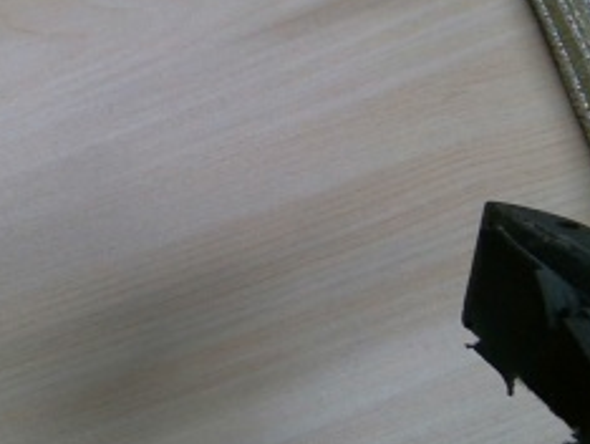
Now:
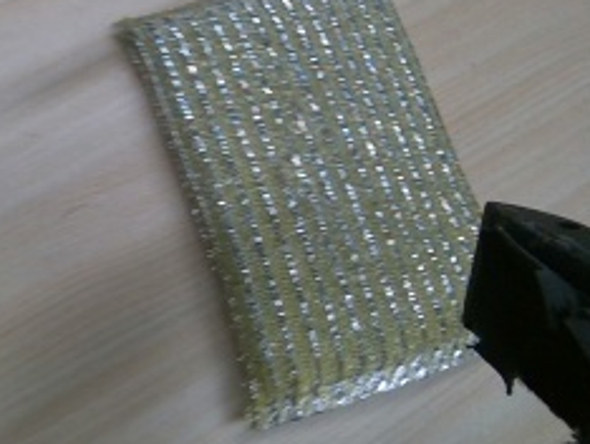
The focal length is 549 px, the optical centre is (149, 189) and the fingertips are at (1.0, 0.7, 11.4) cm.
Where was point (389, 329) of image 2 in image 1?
out of view
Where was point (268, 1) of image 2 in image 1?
out of view
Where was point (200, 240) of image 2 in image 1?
[583, 136]
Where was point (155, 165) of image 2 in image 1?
[532, 63]
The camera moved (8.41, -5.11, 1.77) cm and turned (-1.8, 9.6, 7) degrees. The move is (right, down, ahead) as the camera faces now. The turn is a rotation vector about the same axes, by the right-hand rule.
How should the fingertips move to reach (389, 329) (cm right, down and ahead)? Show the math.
Match in image 1: out of view, so can't triangulate
Estimated depth ≈ 16.0 cm
Right of the camera = (x - centre x) · depth / focal length = (389 - 149) · 16.0 / 549 = 7.0 cm
Down from the camera = (y - centre y) · depth / focal length = (329 - 189) · 16.0 / 549 = 4.1 cm
Offset = (right, down, depth) - fingertips = (7.0, 4.1, 16.0) - (1.0, 0.7, 11.4) = (6.0, 3.4, 4.6) cm
Would the fingertips close on that exact spot? no
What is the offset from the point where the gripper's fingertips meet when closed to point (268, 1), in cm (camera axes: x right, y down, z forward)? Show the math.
Match in image 1: out of view, so can't triangulate
Estimated depth ≈ 19.1 cm
Right of the camera = (x - centre x) · depth / focal length = (268 - 149) · 19.1 / 549 = 4.1 cm
Down from the camera = (y - centre y) · depth / focal length = (1 - 189) · 19.1 / 549 = -6.5 cm
Offset = (right, down, depth) - fingertips = (4.1, -6.5, 19.1) - (1.0, 0.7, 11.4) = (3.1, -7.2, 7.7) cm
Would the fingertips close on that exact spot? no
